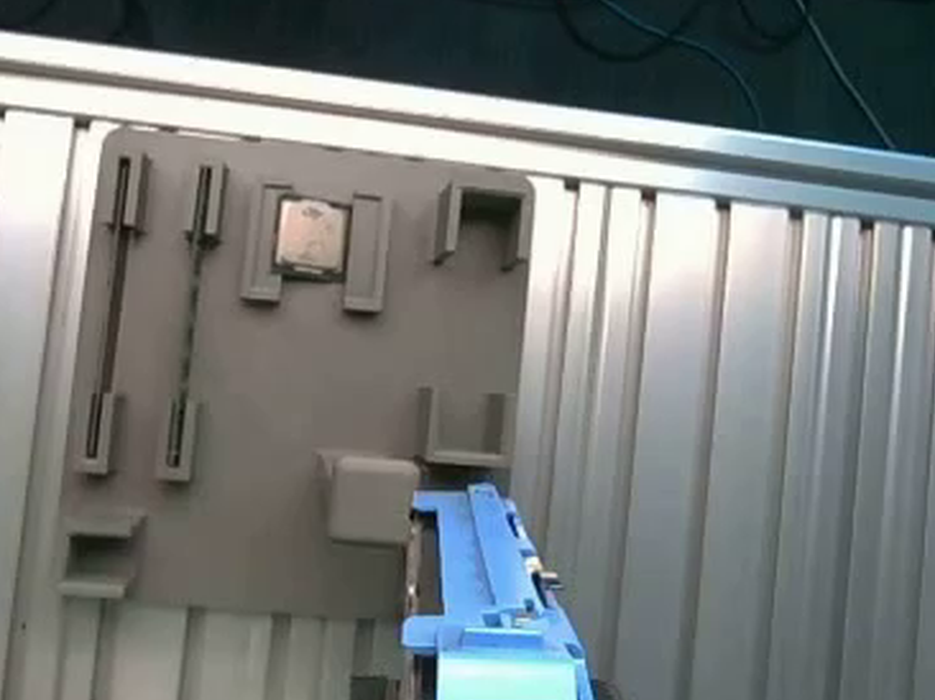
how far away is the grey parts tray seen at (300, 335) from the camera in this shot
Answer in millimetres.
475

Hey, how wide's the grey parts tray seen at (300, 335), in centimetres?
19.8

